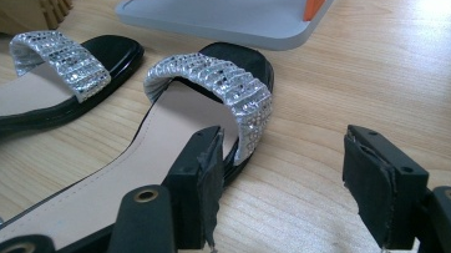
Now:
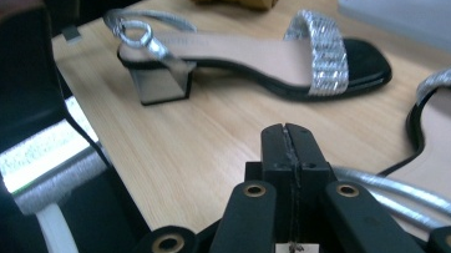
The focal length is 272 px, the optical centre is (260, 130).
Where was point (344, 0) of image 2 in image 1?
[121, 8]
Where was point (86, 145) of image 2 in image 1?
out of view
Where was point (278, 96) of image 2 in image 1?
[26, 134]
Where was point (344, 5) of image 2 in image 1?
[120, 12]
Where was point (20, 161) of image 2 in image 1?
out of view
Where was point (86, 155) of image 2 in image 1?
out of view
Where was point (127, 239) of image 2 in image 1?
out of view
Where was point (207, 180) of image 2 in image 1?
out of view
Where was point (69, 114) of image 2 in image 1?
out of view
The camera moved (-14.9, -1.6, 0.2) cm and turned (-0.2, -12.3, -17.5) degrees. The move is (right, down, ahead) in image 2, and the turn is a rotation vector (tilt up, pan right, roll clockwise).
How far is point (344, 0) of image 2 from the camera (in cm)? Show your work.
Match in image 1: (121, 8)
Lens distortion: small
With the camera's turn undone = (121, 8) rotated by (0.2, 12.3, 17.5) degrees = (226, -10)
Shift in x = 226 - 344 = -118 px
Pixels from centre = 226 - 260 = -34 px
Depth = (focal length * move right - pixels from centre * move ahead) / shift = (272 * (-14.9) - (-34) * 0.2) / (-118) = (-4052.8 - (-6.8)) / (-118) = -4046 / (-118) = 34.3 cm
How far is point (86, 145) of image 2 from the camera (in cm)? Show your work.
Match in image 1: out of view, so can't triangulate
Estimated depth ~ 23.9 cm
